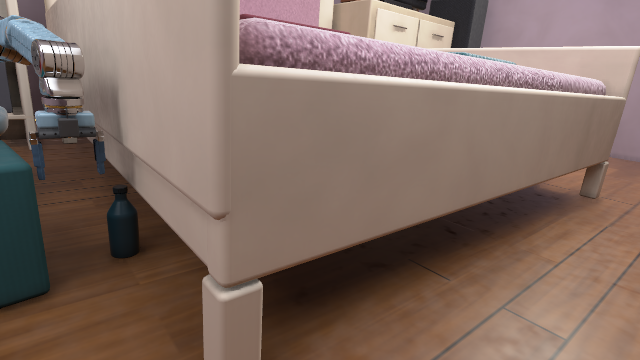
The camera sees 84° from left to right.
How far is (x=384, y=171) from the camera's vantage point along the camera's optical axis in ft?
2.094

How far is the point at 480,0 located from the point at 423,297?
347.7 cm

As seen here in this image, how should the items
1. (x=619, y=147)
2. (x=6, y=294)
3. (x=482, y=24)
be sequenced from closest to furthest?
1. (x=6, y=294)
2. (x=619, y=147)
3. (x=482, y=24)

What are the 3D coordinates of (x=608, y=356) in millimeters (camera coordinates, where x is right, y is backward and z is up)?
(549, -683, -336)

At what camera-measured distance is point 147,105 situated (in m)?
0.612

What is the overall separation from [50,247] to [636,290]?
1518 millimetres

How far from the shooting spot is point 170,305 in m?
0.736

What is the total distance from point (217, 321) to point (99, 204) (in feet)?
3.144

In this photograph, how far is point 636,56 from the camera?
5.149 ft

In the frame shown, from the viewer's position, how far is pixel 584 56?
1.708m

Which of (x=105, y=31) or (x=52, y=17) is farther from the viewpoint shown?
(x=52, y=17)

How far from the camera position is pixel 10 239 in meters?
0.668

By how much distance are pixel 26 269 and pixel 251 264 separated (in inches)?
20.38

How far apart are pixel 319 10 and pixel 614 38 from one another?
237.8cm

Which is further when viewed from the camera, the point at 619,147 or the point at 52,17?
the point at 619,147

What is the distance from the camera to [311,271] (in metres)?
0.903

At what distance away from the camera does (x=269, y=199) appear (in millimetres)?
493

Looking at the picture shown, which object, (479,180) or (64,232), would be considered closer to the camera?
(479,180)

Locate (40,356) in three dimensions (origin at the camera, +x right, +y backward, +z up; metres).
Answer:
(-0.458, -0.587, -0.289)

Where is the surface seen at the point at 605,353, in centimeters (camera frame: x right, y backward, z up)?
(55.0, -69.0, -33.4)

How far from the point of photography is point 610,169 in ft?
8.116

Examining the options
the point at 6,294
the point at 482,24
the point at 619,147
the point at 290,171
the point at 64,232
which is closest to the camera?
the point at 290,171

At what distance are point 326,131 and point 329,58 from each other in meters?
0.132
